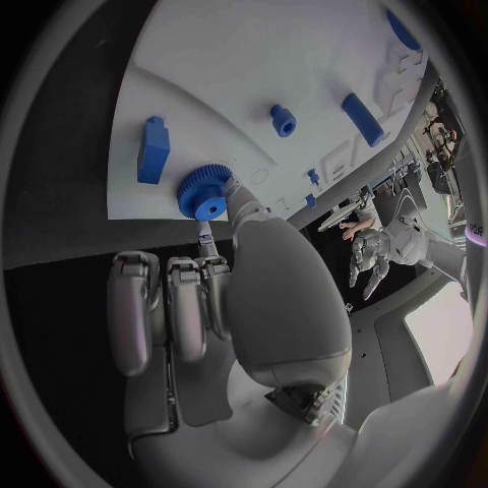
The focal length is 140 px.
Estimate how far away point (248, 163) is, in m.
0.129
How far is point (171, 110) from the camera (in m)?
0.060
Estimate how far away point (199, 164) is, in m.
0.106
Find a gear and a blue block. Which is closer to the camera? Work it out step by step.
Gear: at (202, 190), depth ≈ 11.7 cm
Blue block: at (153, 149), depth ≈ 5.2 cm
Depths: 5.2 < 11.7
Closer to the camera: blue block
